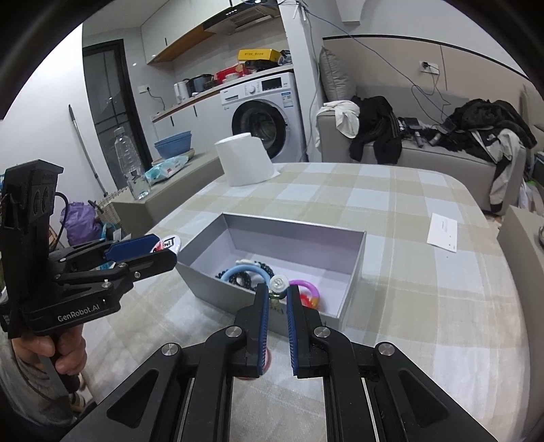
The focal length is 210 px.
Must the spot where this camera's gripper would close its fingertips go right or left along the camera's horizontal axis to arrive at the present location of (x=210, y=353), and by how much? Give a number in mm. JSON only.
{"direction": "left", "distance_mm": 24}

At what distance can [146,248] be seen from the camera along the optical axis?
7.06 inches

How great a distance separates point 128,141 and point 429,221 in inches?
28.23

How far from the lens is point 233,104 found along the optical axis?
1315mm

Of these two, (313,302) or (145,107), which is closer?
(313,302)

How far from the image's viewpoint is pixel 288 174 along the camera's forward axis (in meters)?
0.516

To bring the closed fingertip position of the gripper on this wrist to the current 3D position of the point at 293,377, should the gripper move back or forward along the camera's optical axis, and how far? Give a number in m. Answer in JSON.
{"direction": "forward", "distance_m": 0.020}

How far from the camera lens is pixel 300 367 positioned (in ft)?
0.198

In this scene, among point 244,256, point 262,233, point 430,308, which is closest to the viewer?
point 430,308

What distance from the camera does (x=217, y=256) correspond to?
27.2cm

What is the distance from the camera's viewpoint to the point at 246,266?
232 millimetres

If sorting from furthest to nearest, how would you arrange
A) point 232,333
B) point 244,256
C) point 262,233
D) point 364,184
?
point 364,184 > point 244,256 > point 262,233 > point 232,333

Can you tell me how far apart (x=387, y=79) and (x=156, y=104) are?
241.8 centimetres

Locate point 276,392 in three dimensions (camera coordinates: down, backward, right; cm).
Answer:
(13.0, -13.9, -0.1)

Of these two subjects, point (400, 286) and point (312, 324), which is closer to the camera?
point (312, 324)

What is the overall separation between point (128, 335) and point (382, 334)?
29.7 cm

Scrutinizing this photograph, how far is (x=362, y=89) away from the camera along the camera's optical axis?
121.6cm

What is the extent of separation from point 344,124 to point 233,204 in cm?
85.9

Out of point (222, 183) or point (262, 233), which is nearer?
point (262, 233)

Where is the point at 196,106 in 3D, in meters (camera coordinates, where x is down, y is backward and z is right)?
(-1.176, -1.533, -0.741)

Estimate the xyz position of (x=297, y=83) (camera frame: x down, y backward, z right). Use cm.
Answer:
(-99.6, -109.9, 12.4)

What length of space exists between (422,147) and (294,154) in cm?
86.2

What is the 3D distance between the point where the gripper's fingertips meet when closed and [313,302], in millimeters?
73

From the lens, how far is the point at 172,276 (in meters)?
0.282

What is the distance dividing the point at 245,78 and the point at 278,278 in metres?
1.605

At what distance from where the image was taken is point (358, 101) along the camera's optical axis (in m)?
1.104

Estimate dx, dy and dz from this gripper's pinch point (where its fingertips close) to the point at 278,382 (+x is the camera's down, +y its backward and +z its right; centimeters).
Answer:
(8.8, -1.8, -0.1)
